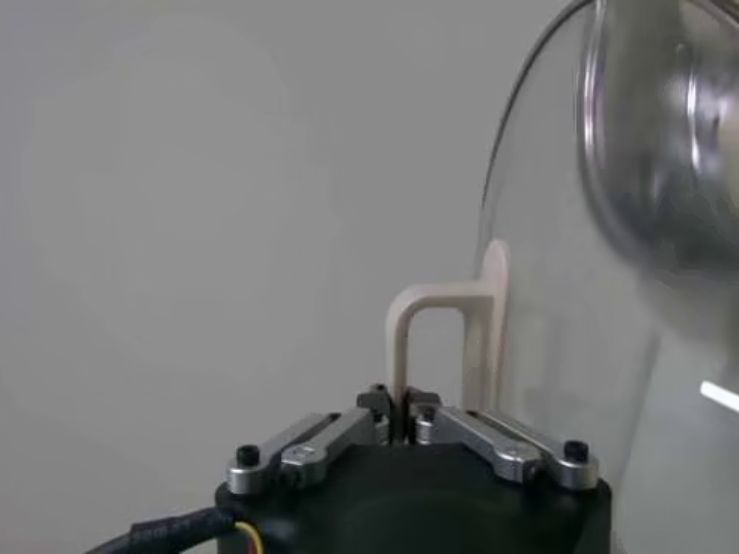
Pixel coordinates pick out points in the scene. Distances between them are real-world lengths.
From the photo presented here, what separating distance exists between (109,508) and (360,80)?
0.657m

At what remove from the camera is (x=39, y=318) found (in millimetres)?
607

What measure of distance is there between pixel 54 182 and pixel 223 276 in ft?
0.707

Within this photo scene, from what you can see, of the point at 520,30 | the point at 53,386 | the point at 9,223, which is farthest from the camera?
the point at 53,386

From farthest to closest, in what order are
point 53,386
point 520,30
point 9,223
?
point 53,386, point 9,223, point 520,30

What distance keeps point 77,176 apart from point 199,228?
0.147 m

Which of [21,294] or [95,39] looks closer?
[95,39]

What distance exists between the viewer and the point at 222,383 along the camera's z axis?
2.042 ft

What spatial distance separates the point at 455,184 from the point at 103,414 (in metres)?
0.534

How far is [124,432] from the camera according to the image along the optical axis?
64.8cm

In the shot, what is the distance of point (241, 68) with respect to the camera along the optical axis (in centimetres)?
52.1

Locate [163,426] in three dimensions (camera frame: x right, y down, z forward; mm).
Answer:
(-270, 196, 644)

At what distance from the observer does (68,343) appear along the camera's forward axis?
0.615 m

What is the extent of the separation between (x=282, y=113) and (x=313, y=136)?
0.134 feet

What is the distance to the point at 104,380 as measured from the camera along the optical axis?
0.627 meters

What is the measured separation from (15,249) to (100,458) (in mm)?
293

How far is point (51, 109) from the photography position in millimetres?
538

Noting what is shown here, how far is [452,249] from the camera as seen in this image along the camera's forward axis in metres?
0.561

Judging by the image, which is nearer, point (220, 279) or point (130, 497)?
point (220, 279)

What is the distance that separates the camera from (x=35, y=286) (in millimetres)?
595

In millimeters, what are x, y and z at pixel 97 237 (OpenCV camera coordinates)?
(-319, -47, 577)

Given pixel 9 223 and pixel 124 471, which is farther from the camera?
pixel 124 471

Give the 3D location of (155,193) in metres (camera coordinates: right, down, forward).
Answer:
(-0.242, -0.095, 0.561)
